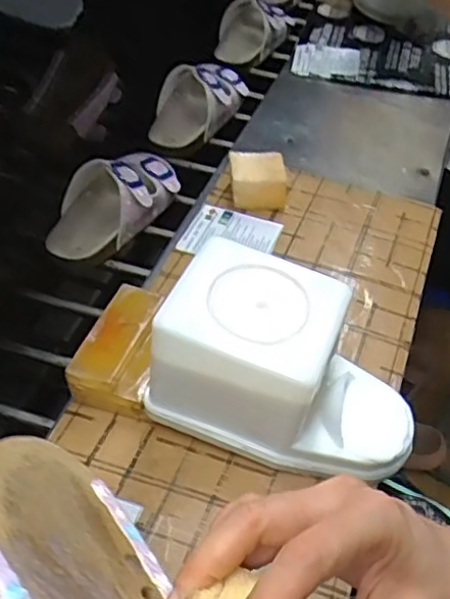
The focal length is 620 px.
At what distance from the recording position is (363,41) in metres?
0.93

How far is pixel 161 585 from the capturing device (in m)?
0.27

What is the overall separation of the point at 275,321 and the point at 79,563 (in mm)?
194

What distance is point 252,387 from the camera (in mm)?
380

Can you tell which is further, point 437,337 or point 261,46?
point 437,337

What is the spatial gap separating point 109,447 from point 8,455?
6.86 inches

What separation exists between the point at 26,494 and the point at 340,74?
2.416ft

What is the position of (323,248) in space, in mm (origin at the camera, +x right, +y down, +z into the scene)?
(96, -49, 600)

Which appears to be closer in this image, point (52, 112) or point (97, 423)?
point (97, 423)

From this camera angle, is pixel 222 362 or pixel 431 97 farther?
pixel 431 97

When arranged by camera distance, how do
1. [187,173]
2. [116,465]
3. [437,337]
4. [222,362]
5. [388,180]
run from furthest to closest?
[437,337] → [187,173] → [388,180] → [116,465] → [222,362]

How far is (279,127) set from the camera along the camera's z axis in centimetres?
76.0

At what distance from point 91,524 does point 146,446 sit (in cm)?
17.1

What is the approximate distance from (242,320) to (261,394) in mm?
48

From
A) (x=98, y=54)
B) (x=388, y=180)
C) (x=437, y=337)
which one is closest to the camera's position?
(x=388, y=180)

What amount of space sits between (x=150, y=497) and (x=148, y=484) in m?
0.01

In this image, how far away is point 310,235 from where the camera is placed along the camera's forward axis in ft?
2.02

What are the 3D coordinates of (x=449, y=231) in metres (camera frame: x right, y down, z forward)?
(0.301, -0.091, 0.824)

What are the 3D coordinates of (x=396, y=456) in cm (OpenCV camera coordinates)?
(11.9, 10.9, 41.4)

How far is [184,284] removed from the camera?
1.301 feet

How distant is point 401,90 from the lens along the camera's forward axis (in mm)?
829

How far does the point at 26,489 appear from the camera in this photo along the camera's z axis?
0.26 m

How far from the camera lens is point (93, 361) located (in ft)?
1.47
